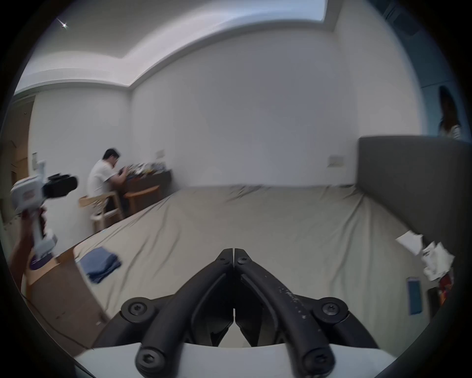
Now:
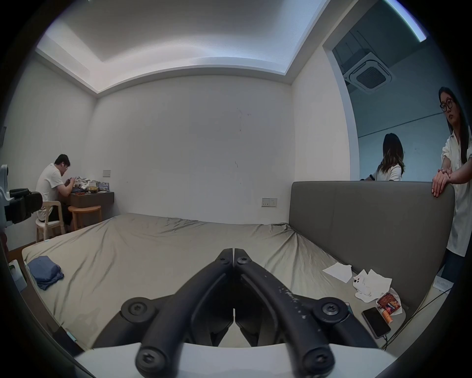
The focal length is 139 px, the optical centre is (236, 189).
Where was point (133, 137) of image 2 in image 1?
[179, 114]
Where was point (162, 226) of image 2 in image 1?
[226, 195]
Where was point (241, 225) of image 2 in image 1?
[308, 187]
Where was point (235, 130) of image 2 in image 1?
[287, 86]
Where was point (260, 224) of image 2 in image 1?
[327, 186]
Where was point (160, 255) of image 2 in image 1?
[228, 225]
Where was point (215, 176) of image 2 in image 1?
[275, 136]
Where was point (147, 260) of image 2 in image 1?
[215, 232]
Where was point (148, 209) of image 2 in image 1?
[208, 180]
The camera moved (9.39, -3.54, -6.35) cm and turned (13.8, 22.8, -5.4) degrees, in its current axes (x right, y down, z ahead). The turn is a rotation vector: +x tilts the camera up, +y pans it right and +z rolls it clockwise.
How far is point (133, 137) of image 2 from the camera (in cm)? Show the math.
In image 1: (179, 114)
Lens distortion: too large to triangulate
Estimated depth ≈ 138.3 cm
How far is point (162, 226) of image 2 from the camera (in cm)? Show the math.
In image 1: (226, 195)
Lens distortion: too large to triangulate
Estimated depth ≈ 115.6 cm
